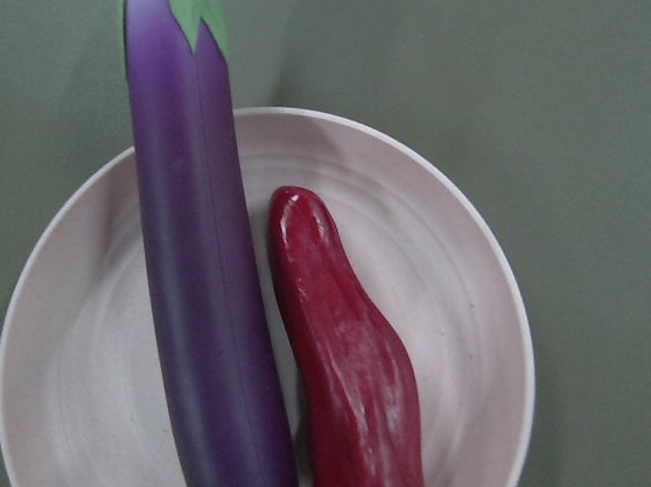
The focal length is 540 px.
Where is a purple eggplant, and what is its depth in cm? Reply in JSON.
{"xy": [224, 394], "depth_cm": 18.2}
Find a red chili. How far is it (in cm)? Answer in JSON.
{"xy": [350, 353], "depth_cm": 18.7}
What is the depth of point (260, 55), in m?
0.26
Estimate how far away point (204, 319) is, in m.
0.18
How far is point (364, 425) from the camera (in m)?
0.18
